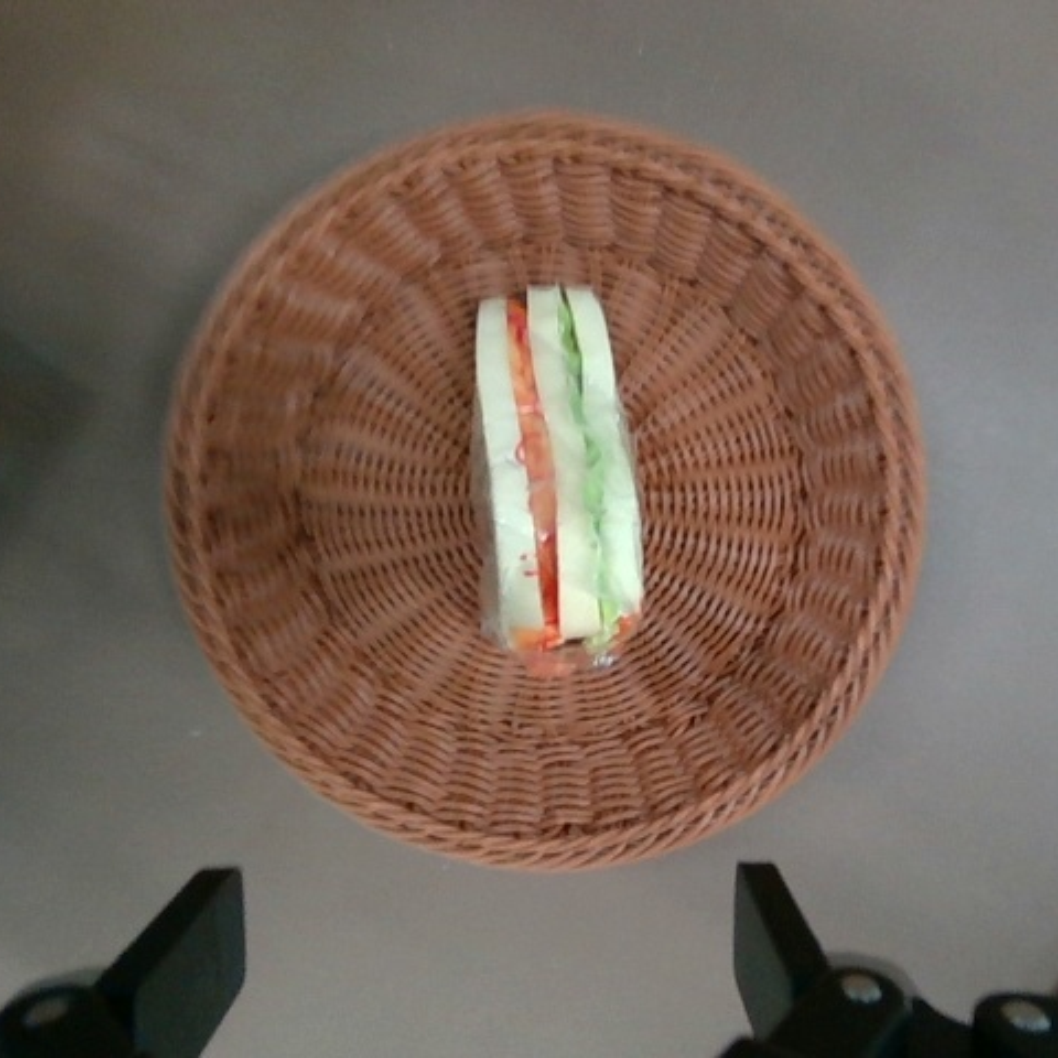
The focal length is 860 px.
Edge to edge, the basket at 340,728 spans 291 millimetres.
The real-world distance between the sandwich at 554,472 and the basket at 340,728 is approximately 160 millimetres.
